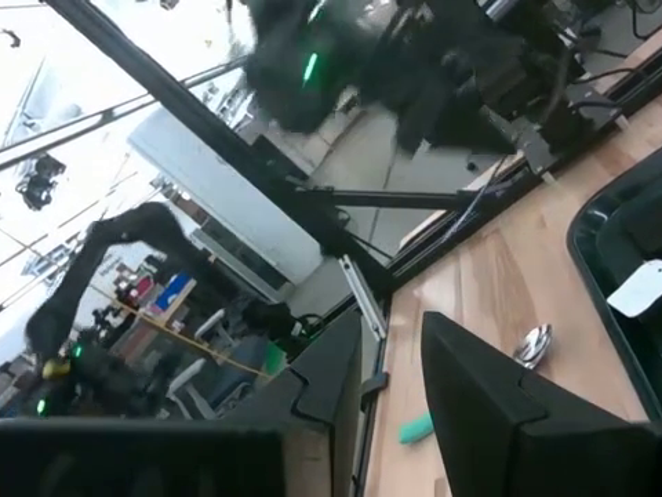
Q1. Along the viewing direction, how far away is pixel [629, 180]?
A1. ~44.4 centimeters

Q2. Along the viewing direction, how far away is pixel [396, 275]?
A2. ~75.9 centimeters

Q3. Along the viewing direction, how far away is pixel [0, 240]?
A3. ~377.0 centimeters

Q4. Along the viewing direction, how far away is pixel [33, 214]?
A4. ~387.3 centimeters

Q5. Along the viewing direction, how far away is pixel [577, 211]?
A5. ~47.1 centimeters

